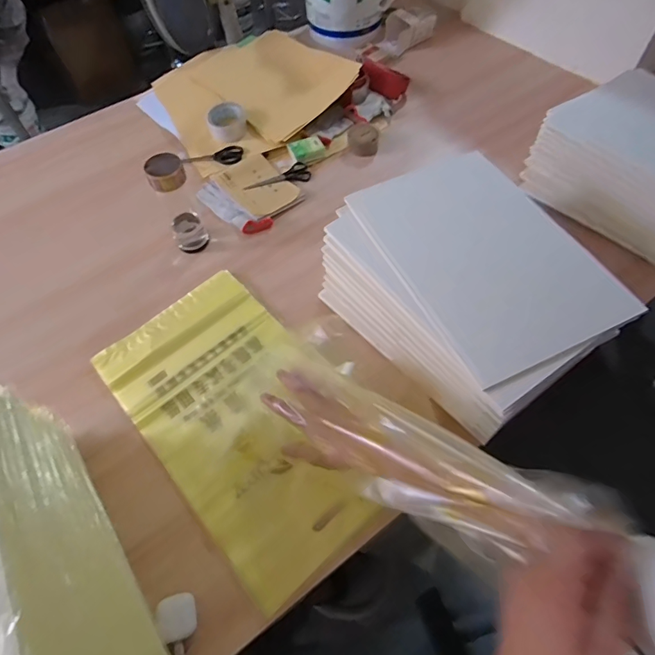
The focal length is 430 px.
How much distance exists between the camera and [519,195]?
2.270 ft

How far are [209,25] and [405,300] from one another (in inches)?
45.68

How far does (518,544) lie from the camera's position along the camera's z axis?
0.393 metres

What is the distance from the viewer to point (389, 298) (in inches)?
25.04

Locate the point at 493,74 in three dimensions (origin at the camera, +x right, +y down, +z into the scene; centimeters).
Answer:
(47.5, -72.5, 124.6)

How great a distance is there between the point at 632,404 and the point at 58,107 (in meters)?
3.093

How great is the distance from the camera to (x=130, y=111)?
1.109 meters

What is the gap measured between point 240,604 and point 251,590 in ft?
0.163

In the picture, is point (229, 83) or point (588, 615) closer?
point (588, 615)

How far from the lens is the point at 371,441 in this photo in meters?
0.500

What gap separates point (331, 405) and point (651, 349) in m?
1.659

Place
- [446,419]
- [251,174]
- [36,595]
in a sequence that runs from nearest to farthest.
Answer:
[36,595] < [446,419] < [251,174]

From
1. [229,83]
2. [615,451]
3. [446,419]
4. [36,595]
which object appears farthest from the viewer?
[615,451]

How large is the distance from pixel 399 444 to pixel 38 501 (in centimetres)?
39.3

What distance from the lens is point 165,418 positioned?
2.257 feet

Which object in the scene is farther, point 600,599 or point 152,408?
point 152,408

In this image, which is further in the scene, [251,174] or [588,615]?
[251,174]

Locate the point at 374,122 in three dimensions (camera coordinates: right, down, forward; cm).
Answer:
(11.4, -50.7, 106.4)

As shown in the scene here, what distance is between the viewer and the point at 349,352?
0.738 metres

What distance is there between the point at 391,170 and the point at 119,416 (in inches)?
30.03

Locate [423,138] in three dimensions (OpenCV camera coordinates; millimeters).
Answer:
(223, -441, 1008)

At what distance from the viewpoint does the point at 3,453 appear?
17.38 inches

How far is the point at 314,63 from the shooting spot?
3.459 ft
